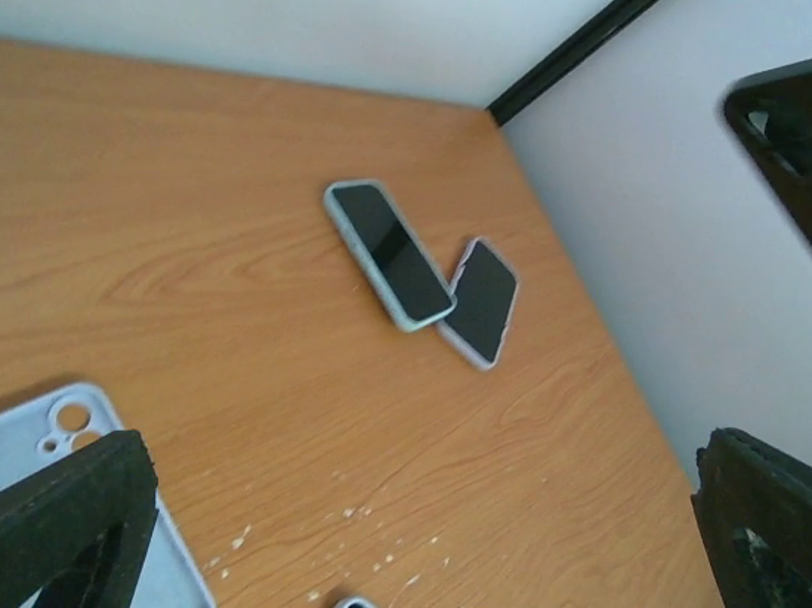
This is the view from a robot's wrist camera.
1. Figure out the distance from the fingertips to the dark phone seen at [811, 120]. (in inches) Tell me briefly.
6.1 inches in a straight line.
2. Figure out the distance from the fingertips to the phone case seen at [19, 441]. (in inches) Tell me briefly.
11.3 inches in a straight line.
